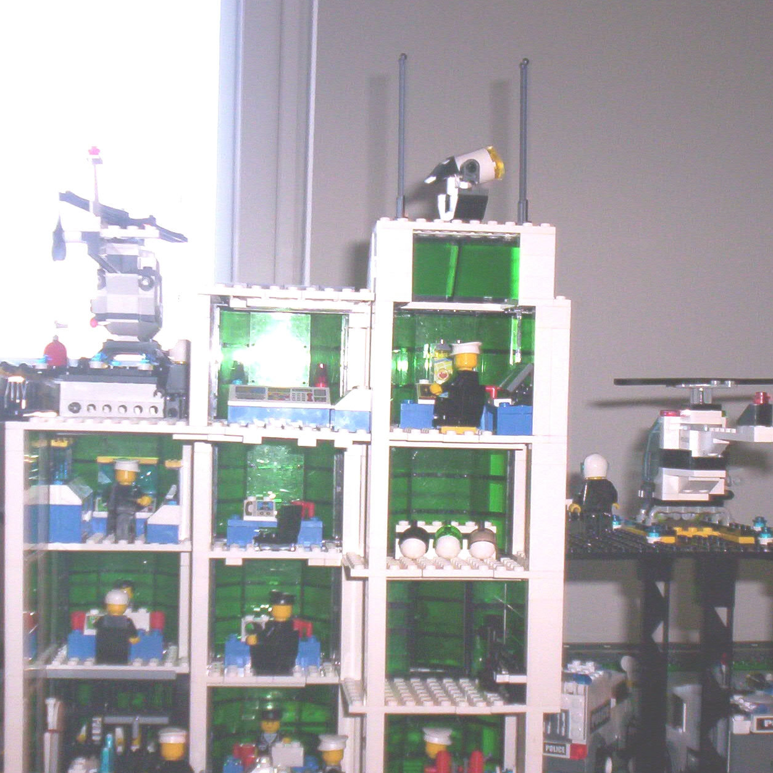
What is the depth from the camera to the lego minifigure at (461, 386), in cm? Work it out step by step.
Edge pixels: (463, 342), (459, 426)
True span across the line of sight: about 3.9 cm
Apparent span = sqrt((463 - 459)^2 + (426 - 342)^2) = 84 px
Focal length: about 1370 px
Distance = focal length * true span / apparent span = 1370 * 3.9 / 84 = 63.6 cm
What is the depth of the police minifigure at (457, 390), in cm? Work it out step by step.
Edge pixels: (462, 342), (459, 426)
True span across the line of sight: about 3.9 cm
Apparent span = sqrt((462 - 459)^2 + (426 - 342)^2) = 84 px
Distance = focal length * true span / apparent span = 1370 * 3.9 / 84 = 63.6 cm
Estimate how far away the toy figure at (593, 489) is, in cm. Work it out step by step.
Edge pixels: (606, 460), (588, 533)
True span across the line of sight: about 3.8 cm
Apparent span = sqrt((606 - 588)^2 + (533 - 460)^2) = 75 px
Distance = focal length * true span / apparent span = 1370 * 3.8 / 75 = 69.4 cm
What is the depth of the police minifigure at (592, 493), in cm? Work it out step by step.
Edge pixels: (604, 458), (586, 531)
True span across the line of sight: about 3.9 cm
Apparent span = sqrt((604 - 586)^2 + (531 - 458)^2) = 75 px
Distance = focal length * true span / apparent span = 1370 * 3.9 / 75 = 71.2 cm
